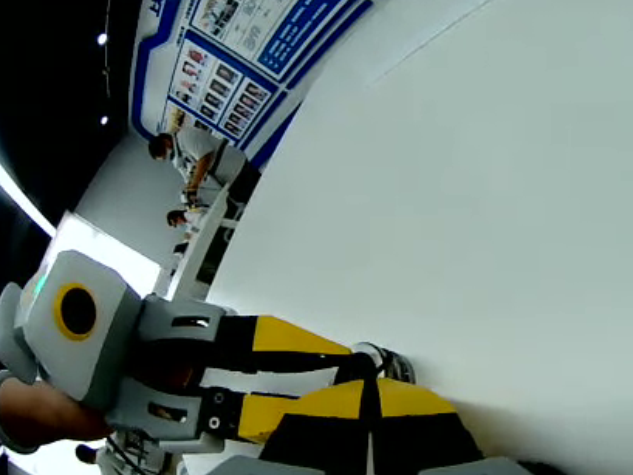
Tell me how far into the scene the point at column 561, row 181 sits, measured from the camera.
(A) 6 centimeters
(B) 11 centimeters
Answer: (B)
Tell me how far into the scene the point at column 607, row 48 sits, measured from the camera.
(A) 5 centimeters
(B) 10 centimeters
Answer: (B)
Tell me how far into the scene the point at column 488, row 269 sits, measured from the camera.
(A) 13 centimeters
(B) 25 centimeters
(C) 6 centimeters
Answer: (A)
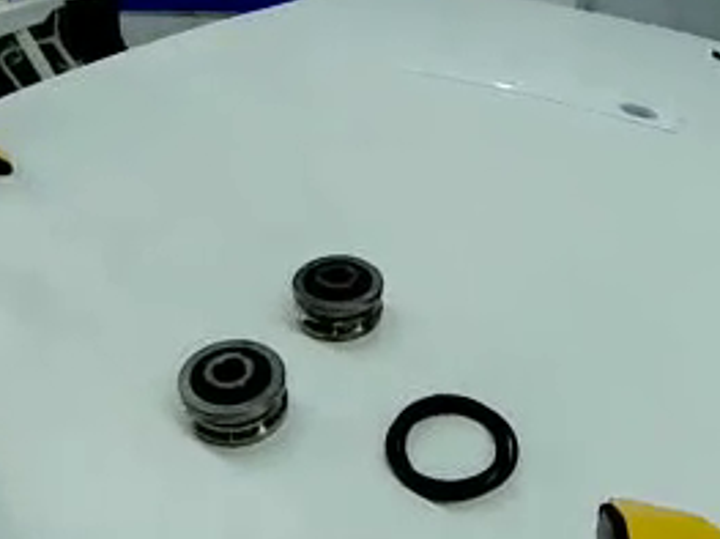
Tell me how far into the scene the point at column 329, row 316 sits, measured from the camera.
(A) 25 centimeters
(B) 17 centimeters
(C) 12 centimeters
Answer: (A)
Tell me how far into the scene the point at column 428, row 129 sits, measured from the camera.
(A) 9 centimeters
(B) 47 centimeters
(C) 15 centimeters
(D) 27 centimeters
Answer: (B)
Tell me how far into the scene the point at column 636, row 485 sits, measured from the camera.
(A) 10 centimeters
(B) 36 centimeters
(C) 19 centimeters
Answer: (C)
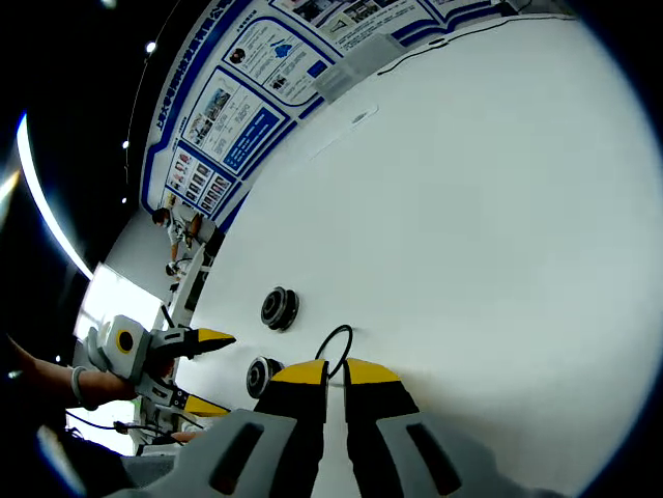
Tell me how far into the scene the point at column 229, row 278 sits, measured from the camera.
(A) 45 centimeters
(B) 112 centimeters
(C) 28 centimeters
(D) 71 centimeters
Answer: (A)
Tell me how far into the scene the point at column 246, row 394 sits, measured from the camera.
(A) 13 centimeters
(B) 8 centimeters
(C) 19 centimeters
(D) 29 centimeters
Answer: (C)
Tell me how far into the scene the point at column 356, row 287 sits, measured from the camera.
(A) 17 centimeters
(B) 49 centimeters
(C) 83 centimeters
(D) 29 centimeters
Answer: (A)
